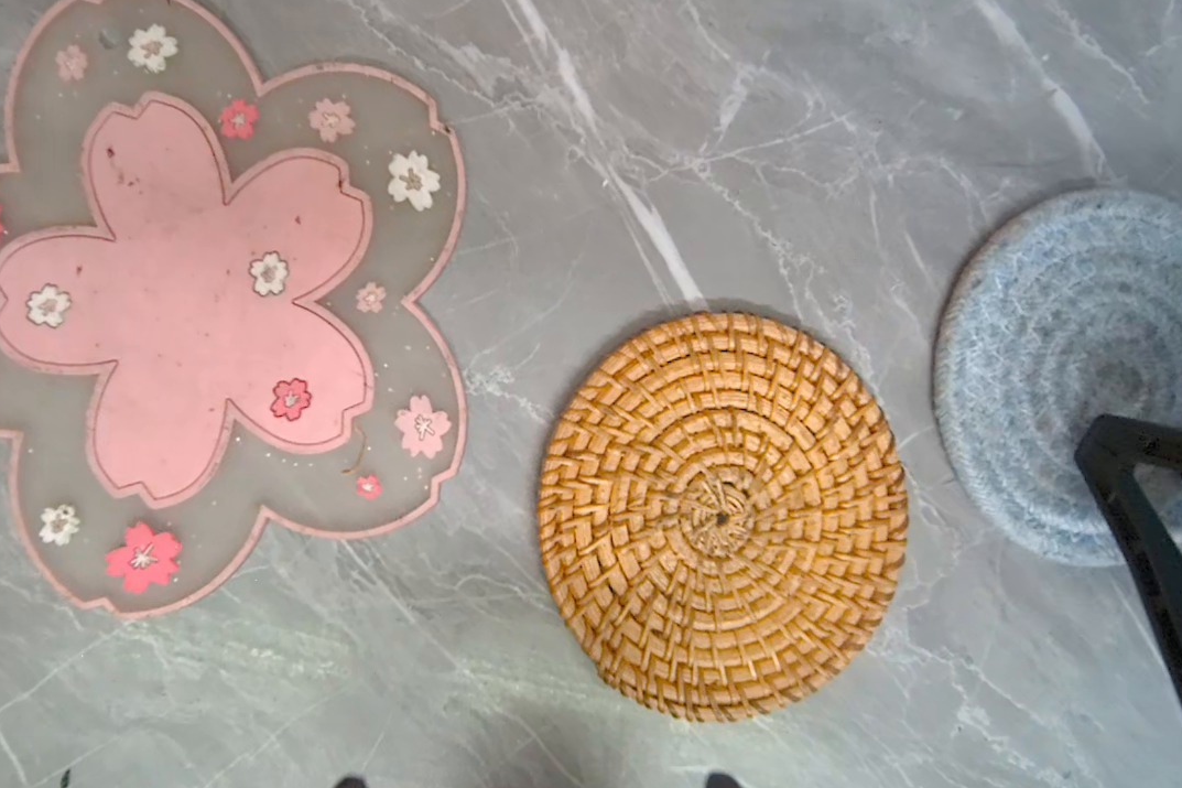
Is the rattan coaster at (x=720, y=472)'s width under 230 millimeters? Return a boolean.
True
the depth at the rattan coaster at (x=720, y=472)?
210 millimeters
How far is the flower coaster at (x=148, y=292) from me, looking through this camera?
197 millimeters
